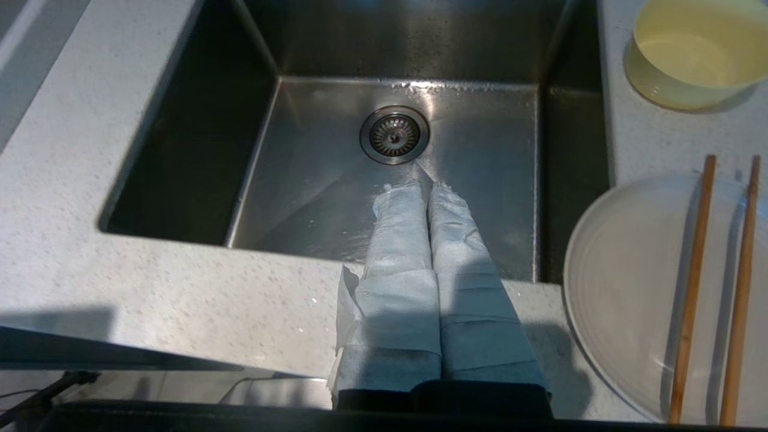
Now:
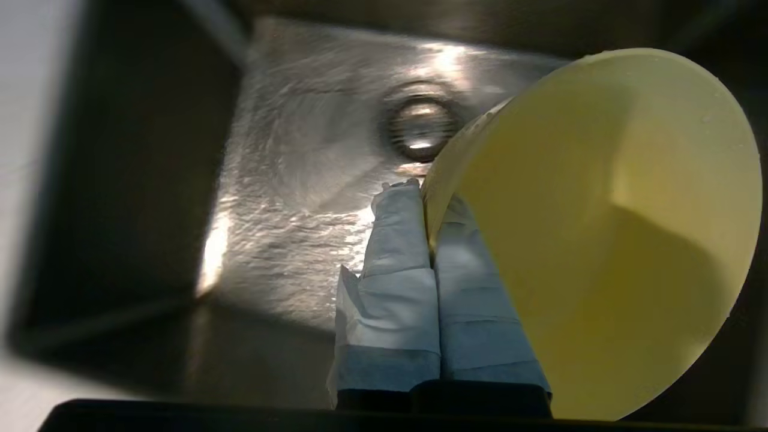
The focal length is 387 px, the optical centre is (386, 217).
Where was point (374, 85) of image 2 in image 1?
[358, 111]
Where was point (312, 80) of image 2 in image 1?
[314, 113]
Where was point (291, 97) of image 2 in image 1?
[299, 124]
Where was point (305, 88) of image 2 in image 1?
[309, 118]
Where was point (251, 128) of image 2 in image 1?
[268, 146]
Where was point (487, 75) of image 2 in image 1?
[437, 99]
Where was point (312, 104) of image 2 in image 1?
[314, 127]
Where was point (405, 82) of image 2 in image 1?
[380, 107]
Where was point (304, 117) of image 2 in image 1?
[308, 135]
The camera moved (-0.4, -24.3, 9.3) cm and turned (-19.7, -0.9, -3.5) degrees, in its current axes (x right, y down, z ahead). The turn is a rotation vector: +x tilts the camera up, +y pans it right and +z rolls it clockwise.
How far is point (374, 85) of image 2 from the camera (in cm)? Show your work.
In image 1: (358, 111)
Lens distortion: small
Corrected for the turn = (358, 111) rotated by (19.7, 0.9, 3.5) degrees = (372, -56)
Shift in y = -56 - 85 = -141 px
Pixels from centre = -56 - 217 = -273 px
Depth = (focal length * move down - pixels from centre * move ahead) / shift = (387 * (-24.3) - (-273) * 9.3) / (-141) = (-9404.1 - (-2538.9)) / (-141) = -6865.2 / (-141) = 48.7 cm
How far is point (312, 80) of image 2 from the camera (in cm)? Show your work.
In image 1: (314, 113)
Lens distortion: small
Corrected for the turn = (314, 113) rotated by (19.7, 0.9, 3.5) degrees = (320, -56)
Shift in y = -56 - 80 = -136 px
Pixels from centre = -56 - 217 = -273 px
Depth = (focal length * move down - pixels from centre * move ahead) / shift = (387 * (-24.3) - (-273) * 9.3) / (-136) = (-9404.1 - (-2538.9)) / (-136) = -6865.2 / (-136) = 50.5 cm
